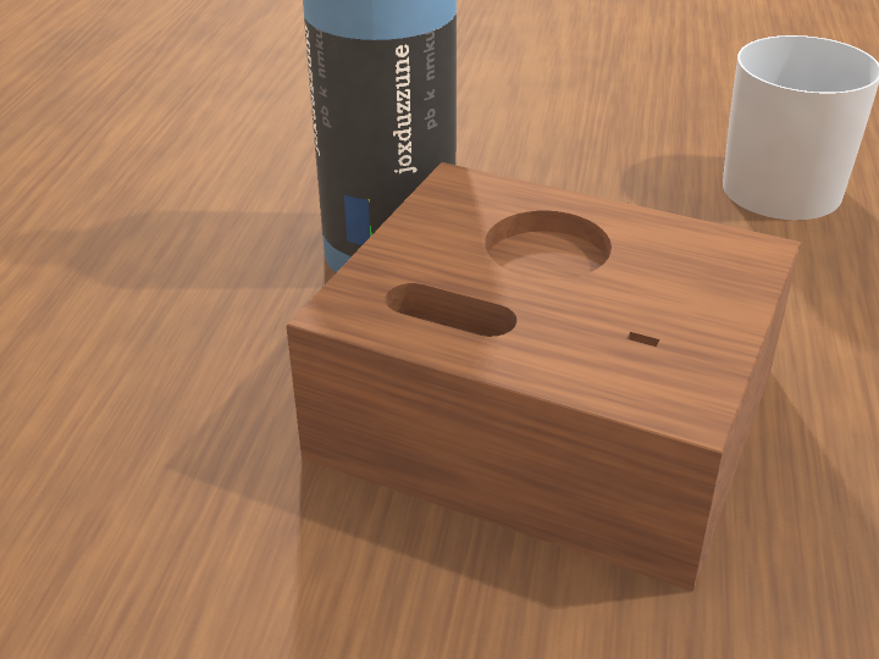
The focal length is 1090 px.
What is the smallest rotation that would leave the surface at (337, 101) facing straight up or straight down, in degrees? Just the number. 90
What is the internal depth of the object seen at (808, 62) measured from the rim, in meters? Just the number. 0.068
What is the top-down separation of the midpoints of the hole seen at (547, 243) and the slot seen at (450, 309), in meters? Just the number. 0.059
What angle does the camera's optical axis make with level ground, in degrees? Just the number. 38
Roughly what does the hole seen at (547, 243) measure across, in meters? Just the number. 0.051
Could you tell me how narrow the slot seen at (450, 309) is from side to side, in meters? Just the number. 0.020
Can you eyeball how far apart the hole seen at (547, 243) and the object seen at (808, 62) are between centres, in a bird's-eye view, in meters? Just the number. 0.216
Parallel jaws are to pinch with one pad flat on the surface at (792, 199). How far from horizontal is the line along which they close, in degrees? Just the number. 3
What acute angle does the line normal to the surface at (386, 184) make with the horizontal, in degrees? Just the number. 0
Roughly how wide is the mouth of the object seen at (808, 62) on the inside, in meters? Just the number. 0.069
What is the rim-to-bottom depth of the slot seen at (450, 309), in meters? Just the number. 0.016
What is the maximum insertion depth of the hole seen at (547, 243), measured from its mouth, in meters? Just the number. 0.010
